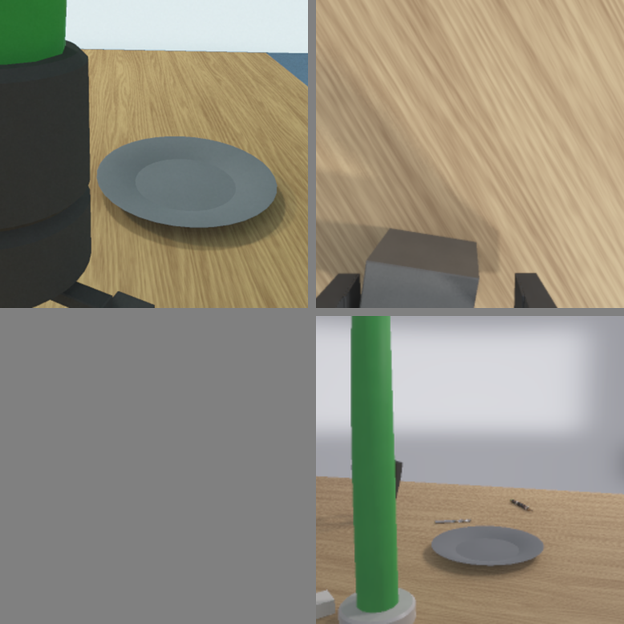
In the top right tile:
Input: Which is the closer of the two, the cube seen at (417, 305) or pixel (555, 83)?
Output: It's the cube seen at (417, 305).
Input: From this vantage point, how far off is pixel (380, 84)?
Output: The depth is 0.160 m.
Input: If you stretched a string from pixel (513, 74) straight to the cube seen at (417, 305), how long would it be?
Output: Estimated: 0.102 m.
